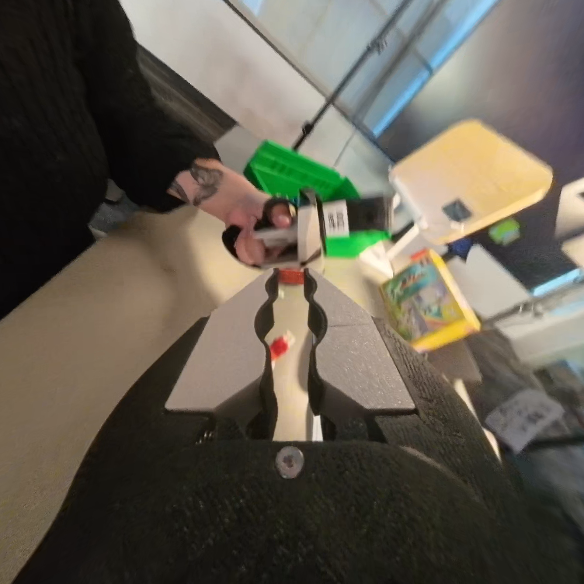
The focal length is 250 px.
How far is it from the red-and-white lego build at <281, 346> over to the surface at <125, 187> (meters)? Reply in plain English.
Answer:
The direct distance between the red-and-white lego build at <281, 346> and the surface at <125, 187> works out to 0.291m.
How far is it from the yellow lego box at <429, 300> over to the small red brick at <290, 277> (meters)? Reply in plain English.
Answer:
The direct distance between the yellow lego box at <429, 300> and the small red brick at <290, 277> works out to 0.454m.
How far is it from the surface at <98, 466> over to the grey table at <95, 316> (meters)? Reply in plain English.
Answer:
The direct distance between the surface at <98, 466> and the grey table at <95, 316> works out to 0.226m.
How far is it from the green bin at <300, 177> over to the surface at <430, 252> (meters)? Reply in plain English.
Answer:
The direct distance between the green bin at <300, 177> and the surface at <430, 252> works out to 0.341m.
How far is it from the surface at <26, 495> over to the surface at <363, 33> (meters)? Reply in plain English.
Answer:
The direct distance between the surface at <26, 495> and the surface at <363, 33> works out to 3.166m.
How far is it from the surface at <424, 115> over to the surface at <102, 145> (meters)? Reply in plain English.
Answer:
The direct distance between the surface at <424, 115> and the surface at <102, 145> works out to 1.532m.
